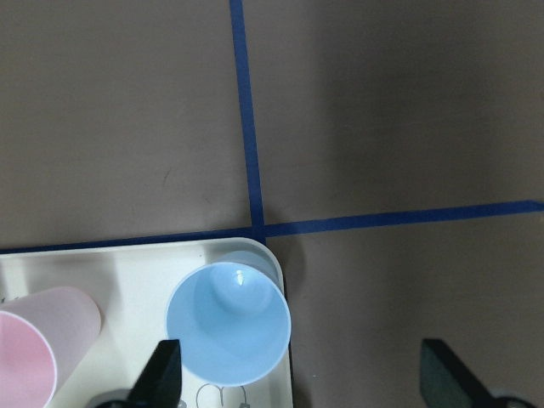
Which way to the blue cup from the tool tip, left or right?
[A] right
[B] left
B
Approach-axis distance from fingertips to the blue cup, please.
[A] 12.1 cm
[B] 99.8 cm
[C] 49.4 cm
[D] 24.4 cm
A
